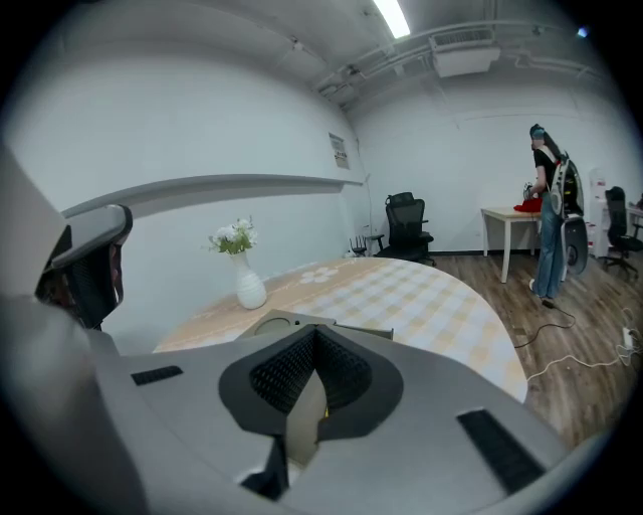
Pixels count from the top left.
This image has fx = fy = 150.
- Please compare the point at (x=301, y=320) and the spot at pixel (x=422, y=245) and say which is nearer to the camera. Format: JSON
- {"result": "point at (x=301, y=320)"}
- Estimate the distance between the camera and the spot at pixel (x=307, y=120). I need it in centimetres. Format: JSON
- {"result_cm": 158}
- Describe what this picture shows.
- A wide-angle view past a grey gripper shows a table with a checked cloth and a flower vase, with office chairs and a person wearing bulky gear on their back standing by a desk in a white-walled room.
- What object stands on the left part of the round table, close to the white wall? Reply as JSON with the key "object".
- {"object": "white vase with flowers"}
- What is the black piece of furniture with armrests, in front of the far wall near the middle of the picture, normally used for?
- Sitting on
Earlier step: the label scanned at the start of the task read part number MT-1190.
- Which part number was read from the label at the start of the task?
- The part number read from the label was MT-1190.
